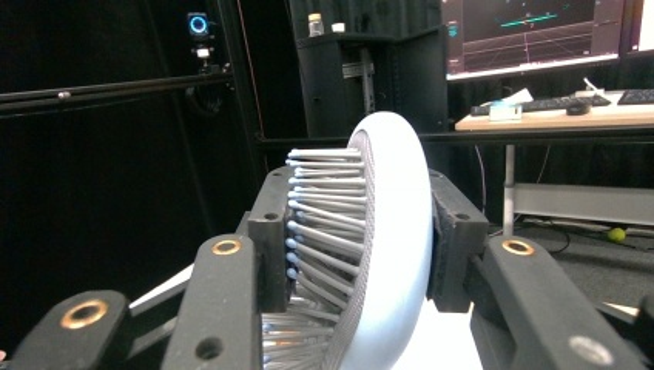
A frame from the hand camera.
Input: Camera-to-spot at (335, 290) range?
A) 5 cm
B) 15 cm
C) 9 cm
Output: C) 9 cm
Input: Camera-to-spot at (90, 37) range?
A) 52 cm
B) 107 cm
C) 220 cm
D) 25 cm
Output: B) 107 cm
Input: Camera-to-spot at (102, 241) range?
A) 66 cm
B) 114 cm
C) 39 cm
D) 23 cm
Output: B) 114 cm
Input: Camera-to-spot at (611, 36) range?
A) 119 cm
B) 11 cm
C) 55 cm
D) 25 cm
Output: A) 119 cm
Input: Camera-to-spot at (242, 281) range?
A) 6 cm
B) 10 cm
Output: A) 6 cm
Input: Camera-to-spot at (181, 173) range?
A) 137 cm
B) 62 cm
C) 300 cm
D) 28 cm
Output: A) 137 cm
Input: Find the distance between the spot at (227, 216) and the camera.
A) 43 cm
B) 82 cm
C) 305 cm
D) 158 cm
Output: D) 158 cm
